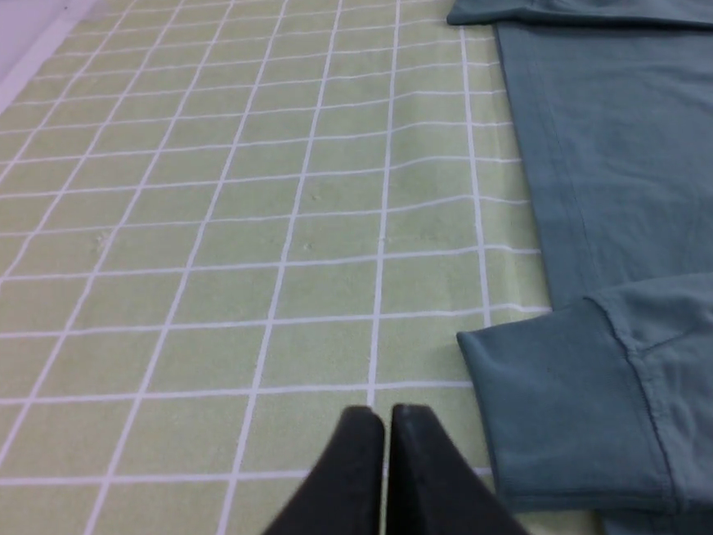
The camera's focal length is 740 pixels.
From the viewpoint of this photo, the surface at [145, 23] is 63.0 centimetres away.
The distance from the camera to the surface at [281, 266] exceeds that to the surface at [470, 431] by 8.8 centimetres.
Compared with the surface at [220, 169], the surface at [58, 50] is farther from the lens by 17.1 centimetres.
The actual distance between the surface at [145, 23] and the surface at [281, 266] is close to 36.9 centimetres.
